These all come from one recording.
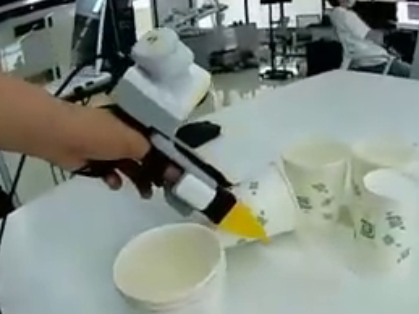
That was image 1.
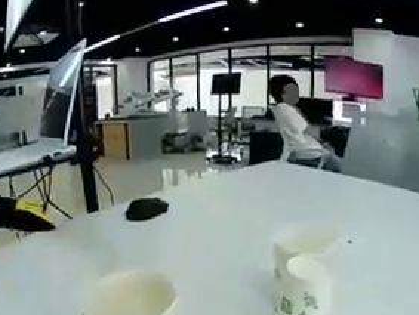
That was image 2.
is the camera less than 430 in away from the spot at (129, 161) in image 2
yep
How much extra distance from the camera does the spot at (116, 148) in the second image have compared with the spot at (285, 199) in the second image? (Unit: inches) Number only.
175.8
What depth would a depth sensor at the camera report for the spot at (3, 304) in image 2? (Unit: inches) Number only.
12.9
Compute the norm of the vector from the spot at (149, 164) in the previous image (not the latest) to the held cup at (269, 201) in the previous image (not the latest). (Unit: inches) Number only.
4.6
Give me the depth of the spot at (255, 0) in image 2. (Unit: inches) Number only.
163.7
